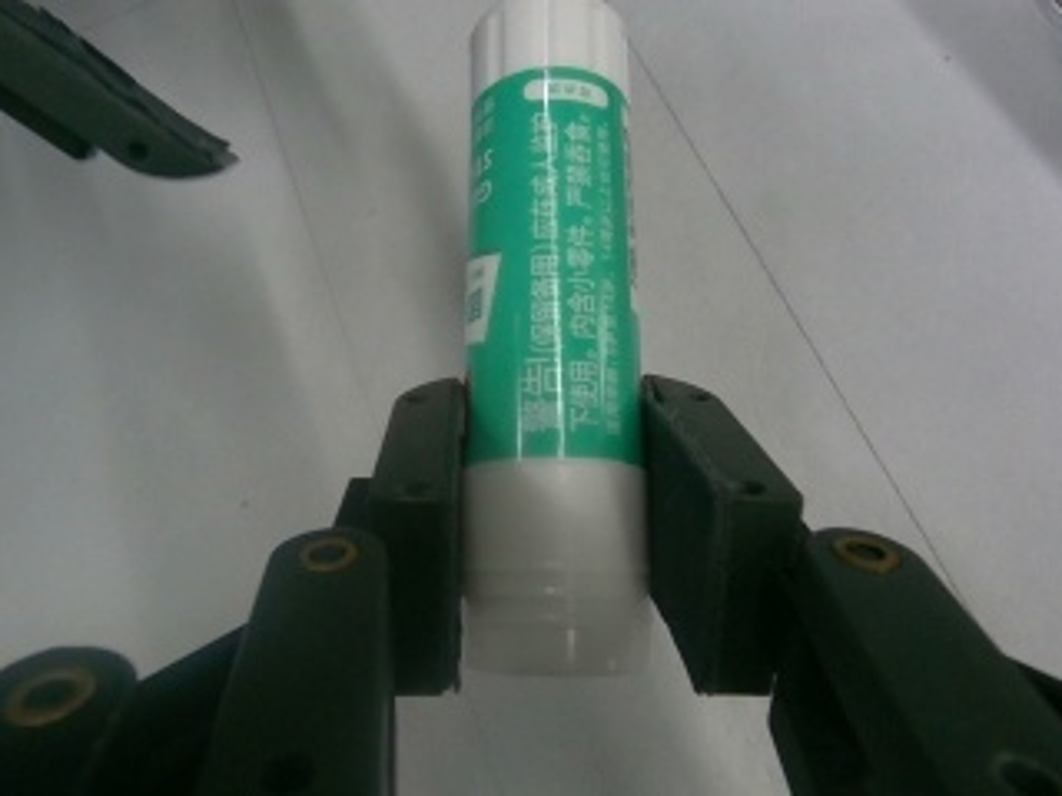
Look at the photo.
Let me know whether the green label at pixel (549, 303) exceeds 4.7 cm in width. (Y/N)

N

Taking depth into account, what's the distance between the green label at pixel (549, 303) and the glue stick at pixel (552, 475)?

Roughly 1.9 cm.

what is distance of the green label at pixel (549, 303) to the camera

Around 7.9 cm.

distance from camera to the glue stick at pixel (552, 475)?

It's roughly 7.7 cm from the lens.

